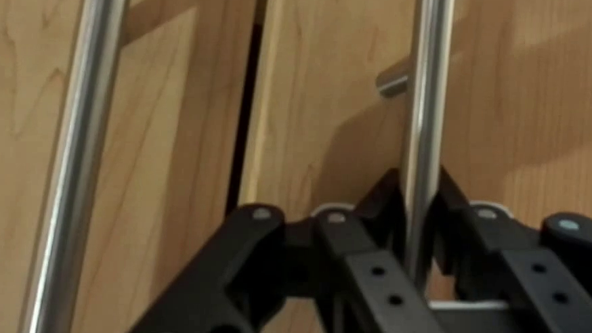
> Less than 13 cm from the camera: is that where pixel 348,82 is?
no
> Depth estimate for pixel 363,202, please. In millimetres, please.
about 139 mm
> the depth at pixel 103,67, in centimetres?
about 14.3 cm
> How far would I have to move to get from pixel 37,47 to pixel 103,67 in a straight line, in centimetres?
about 3.8 cm
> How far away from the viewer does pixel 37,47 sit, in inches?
about 6.5 in
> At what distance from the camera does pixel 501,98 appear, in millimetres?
about 206 mm
